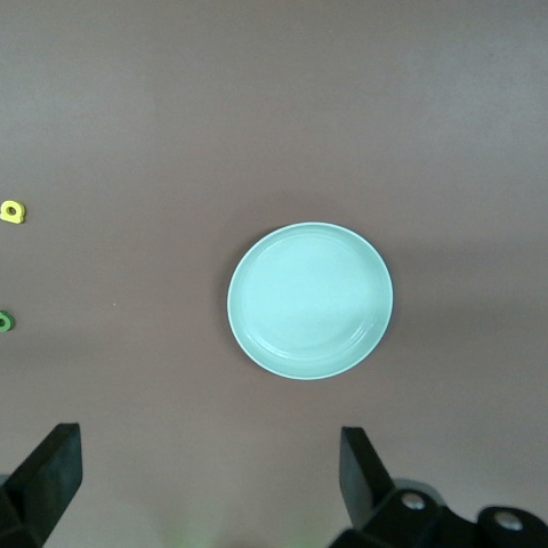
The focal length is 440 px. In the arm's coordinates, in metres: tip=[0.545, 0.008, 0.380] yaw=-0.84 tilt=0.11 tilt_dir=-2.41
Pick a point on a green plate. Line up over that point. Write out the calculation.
Green plate: at (311, 291)
Spot straight below the gripper: (231, 254)
Offset right in the picture ≈ 0.097 m
Offset up in the picture ≈ -0.046 m
Picture right, in the arm's axes = (cos(yaw), sin(yaw)) = (cos(-0.84), sin(-0.84)) = (0.667, -0.745)
Picture up, in the arm's axes = (-sin(yaw), cos(yaw)) = (0.745, 0.667)
Move = offset right × picture right + offset up × picture up = 0.097 × (0.667, -0.745) + (-0.046) × (0.745, 0.667) = (0.030, -0.103) m
Target = tip + move = (0.545, 0.008) + (0.030, -0.103) = (0.575, -0.095) m
Length of the move = √(0.030² + (-0.103)²) = 0.107 m
Lined up already (within 0.02 m)? 0.107 ≥ 0.02, so no
